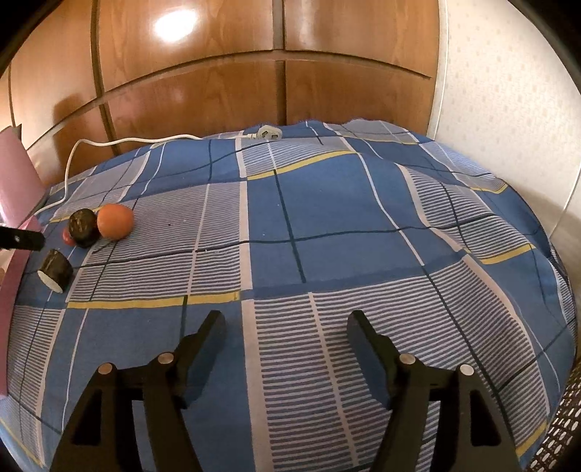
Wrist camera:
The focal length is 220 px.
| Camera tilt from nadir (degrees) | 49 |
